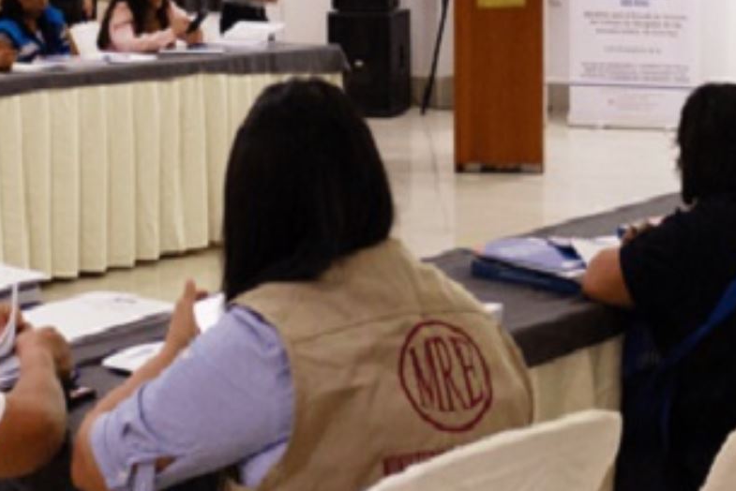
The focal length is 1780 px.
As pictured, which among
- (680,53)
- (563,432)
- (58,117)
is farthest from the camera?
(680,53)

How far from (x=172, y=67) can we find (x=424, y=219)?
56.1 inches

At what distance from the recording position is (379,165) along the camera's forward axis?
2002mm

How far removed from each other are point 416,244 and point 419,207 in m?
0.83

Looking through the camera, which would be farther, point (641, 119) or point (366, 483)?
point (641, 119)

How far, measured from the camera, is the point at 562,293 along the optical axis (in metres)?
2.83

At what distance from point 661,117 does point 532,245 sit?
311 inches

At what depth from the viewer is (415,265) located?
2.02 metres

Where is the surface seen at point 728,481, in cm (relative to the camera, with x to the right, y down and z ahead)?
(40, 26, 195)

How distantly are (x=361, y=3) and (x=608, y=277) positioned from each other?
8.68m

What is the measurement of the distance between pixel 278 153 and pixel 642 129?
8.98 m

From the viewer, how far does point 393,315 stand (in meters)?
1.95

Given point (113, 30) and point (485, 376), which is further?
point (113, 30)

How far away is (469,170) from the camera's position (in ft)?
29.4

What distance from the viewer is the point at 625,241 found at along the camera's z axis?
2.73 m

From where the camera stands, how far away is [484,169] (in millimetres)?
8931

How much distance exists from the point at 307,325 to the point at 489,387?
9.5 inches

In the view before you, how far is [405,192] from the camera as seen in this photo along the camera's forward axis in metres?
8.44

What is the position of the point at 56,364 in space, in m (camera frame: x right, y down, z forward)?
(-0.39, 0.15, 2.30)

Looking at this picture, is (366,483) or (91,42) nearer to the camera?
(366,483)

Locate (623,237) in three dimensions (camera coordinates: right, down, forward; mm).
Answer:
(428, -13, 2973)

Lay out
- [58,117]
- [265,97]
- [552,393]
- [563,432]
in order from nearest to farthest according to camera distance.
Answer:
[563,432] < [265,97] < [552,393] < [58,117]

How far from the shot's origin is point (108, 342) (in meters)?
2.52
